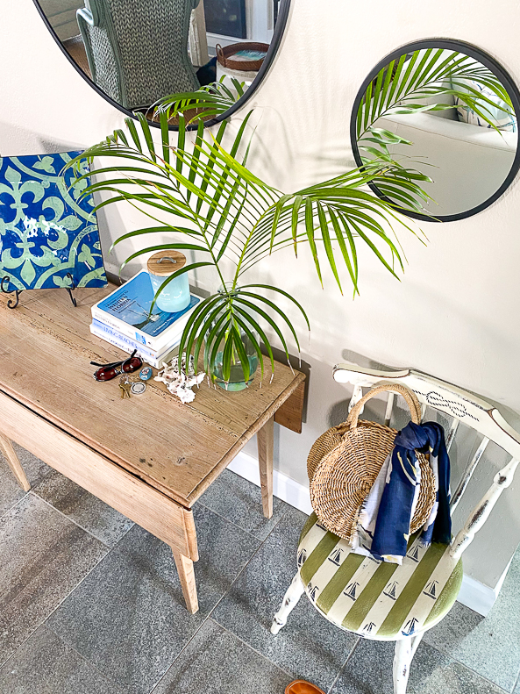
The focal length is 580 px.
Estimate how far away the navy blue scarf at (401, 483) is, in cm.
135.3
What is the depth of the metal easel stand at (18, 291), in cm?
175.3
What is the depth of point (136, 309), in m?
1.592
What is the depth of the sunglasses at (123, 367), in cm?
156.6
